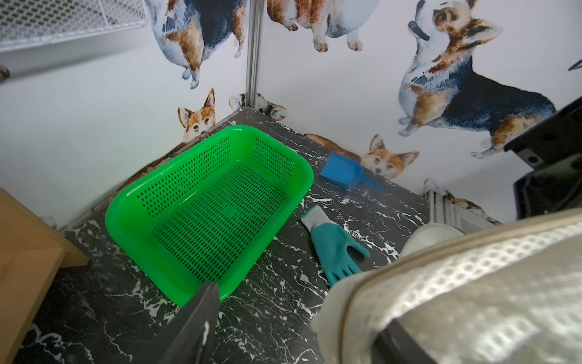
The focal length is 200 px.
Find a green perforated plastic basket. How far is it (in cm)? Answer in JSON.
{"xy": [195, 221], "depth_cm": 45.6}
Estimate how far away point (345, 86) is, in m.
0.644
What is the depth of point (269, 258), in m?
0.442
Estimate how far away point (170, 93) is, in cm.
50.7
